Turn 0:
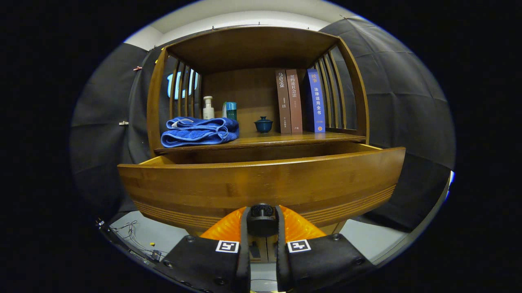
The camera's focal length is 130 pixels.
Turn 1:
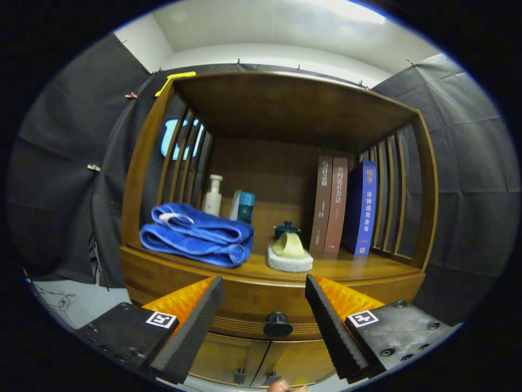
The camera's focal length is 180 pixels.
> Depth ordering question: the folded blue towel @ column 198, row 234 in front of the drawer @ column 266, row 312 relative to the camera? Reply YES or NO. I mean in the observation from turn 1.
NO
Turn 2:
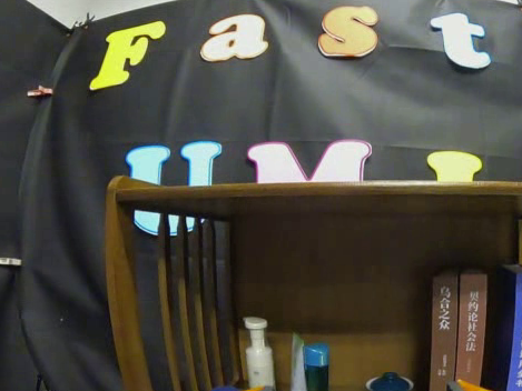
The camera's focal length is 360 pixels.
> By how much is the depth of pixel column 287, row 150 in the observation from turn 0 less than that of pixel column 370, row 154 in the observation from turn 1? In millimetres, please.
172 mm
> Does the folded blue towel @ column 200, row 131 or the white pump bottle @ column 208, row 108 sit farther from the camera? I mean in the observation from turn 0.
The white pump bottle
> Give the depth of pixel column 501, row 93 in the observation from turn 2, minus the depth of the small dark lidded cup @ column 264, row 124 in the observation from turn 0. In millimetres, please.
448 mm
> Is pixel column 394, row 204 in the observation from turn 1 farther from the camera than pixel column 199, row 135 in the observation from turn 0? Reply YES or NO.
YES
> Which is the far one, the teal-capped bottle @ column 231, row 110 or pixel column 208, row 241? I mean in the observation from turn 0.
The teal-capped bottle @ column 231, row 110
